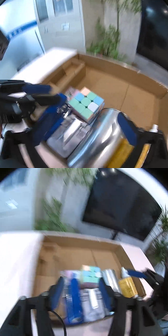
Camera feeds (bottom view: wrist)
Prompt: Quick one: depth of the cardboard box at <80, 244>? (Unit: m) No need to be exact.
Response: About 0.41 m.

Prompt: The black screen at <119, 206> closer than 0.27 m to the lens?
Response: No.

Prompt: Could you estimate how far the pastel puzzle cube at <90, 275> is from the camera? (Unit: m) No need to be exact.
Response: About 0.22 m.

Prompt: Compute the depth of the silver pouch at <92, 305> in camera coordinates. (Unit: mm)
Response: About 190 mm.

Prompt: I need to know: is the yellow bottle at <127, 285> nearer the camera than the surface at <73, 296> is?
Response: No.

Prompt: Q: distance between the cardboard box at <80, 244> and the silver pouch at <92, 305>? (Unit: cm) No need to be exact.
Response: About 29 cm.

